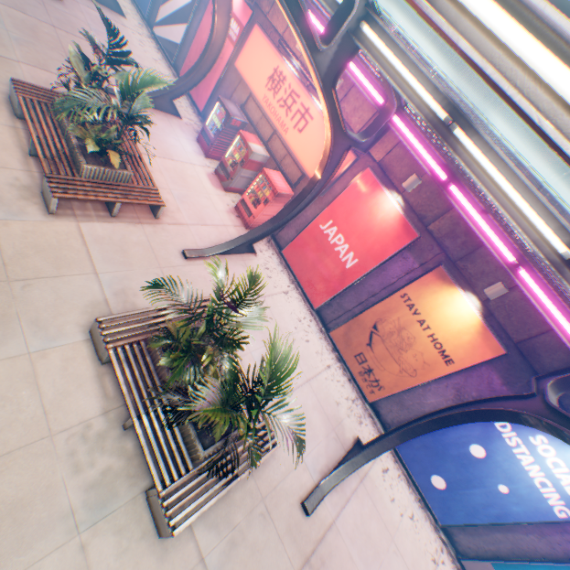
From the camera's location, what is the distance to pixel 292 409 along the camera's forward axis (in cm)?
480

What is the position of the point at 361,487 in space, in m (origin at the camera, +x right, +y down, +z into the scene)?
(2.12, 5.57, 8.15)

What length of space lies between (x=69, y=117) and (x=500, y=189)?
31.7 feet

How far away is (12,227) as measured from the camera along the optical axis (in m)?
6.05

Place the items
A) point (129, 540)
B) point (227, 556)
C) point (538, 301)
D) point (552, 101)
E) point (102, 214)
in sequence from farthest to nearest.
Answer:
point (102, 214), point (538, 301), point (227, 556), point (129, 540), point (552, 101)

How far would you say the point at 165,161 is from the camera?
10.3 meters

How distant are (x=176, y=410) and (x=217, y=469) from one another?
3.64 feet

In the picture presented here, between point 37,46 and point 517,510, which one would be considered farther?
point 37,46

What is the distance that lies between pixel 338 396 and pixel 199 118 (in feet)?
43.5

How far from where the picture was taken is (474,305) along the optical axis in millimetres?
7714

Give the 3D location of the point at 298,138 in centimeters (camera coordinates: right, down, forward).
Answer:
(47, -506, 1006)

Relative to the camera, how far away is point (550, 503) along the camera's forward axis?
7155mm

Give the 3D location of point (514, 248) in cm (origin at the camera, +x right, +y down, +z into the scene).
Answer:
(487, -78, 626)

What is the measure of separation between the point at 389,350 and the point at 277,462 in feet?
15.1

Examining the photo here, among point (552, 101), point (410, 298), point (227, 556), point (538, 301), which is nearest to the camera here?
point (552, 101)

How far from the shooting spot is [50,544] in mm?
4171

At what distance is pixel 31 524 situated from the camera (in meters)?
4.16

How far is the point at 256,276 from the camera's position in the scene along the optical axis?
4.21 meters

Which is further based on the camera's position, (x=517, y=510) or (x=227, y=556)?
(x=517, y=510)

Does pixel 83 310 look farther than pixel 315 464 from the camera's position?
No

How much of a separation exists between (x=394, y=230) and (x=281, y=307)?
4353 millimetres

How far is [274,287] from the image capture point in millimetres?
10365

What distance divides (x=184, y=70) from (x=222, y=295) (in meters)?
14.2
